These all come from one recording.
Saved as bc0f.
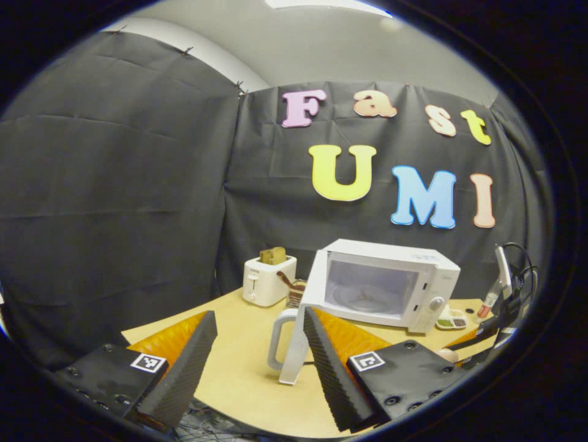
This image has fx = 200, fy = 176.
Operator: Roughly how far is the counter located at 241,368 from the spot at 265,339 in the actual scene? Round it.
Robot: 14 centimeters.
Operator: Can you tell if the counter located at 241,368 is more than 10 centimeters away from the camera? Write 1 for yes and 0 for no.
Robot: 1
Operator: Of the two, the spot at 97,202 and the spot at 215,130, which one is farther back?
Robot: The spot at 215,130.
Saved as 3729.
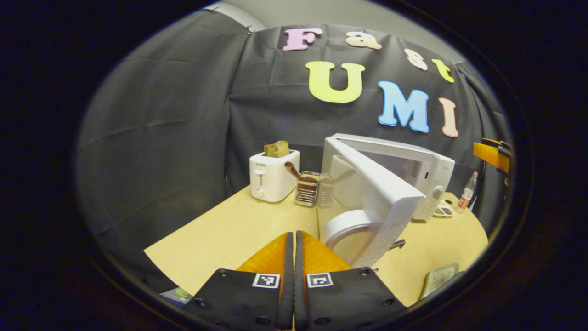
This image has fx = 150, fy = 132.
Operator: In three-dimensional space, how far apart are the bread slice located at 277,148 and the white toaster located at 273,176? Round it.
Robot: 13 centimeters.
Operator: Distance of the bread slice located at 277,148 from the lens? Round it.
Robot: 54 centimeters.
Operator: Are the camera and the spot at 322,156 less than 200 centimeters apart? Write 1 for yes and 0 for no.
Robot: 1
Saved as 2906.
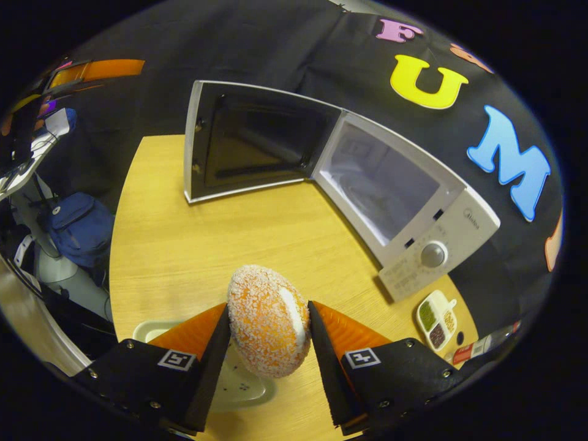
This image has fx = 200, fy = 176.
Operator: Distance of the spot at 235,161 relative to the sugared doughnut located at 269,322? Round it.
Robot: 30 centimeters.
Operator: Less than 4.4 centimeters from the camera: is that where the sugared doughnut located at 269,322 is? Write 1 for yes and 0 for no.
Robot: 0
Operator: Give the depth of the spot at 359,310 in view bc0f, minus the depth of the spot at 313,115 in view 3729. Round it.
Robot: -20 centimeters.
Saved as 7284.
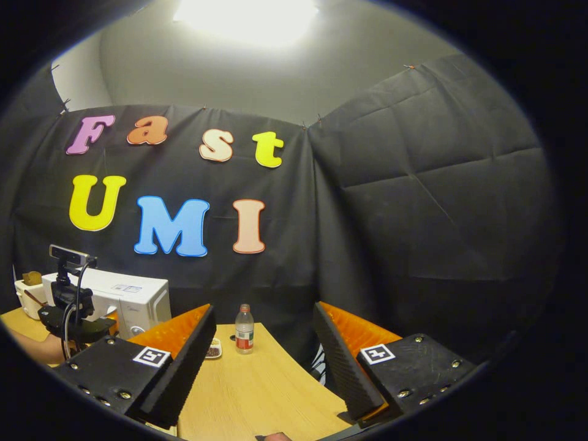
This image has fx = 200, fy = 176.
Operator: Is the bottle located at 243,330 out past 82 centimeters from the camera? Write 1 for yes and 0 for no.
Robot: 0
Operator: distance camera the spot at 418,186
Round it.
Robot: 55 centimeters.
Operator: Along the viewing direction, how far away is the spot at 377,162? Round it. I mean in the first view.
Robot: 93 centimeters.
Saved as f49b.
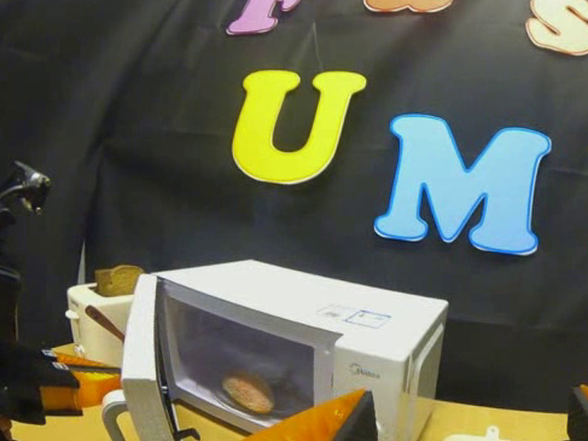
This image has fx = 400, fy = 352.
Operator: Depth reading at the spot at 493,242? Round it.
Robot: 73 centimeters.
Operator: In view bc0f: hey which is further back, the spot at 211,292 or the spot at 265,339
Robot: The spot at 211,292.
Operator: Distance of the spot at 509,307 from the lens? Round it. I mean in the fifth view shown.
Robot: 70 centimeters.
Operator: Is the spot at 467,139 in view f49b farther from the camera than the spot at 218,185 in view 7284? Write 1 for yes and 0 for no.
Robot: 0
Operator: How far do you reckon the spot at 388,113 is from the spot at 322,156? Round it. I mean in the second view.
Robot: 51 centimeters.
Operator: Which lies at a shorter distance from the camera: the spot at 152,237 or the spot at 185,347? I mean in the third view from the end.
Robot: The spot at 185,347.
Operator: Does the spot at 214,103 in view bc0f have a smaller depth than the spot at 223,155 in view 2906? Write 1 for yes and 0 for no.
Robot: 0
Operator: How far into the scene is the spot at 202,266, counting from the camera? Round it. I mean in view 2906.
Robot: 25 centimeters.
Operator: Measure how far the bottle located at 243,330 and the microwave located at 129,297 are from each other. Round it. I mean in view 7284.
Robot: 35 centimeters.
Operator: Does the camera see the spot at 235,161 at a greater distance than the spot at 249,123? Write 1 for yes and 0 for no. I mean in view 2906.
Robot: 1
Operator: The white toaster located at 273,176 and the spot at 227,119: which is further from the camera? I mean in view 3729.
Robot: The spot at 227,119.
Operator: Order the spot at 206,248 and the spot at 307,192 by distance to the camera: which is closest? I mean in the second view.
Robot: The spot at 206,248.
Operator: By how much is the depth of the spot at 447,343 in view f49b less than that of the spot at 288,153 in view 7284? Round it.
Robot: 37 centimeters.
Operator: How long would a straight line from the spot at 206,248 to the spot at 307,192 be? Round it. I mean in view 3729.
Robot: 38 centimeters.
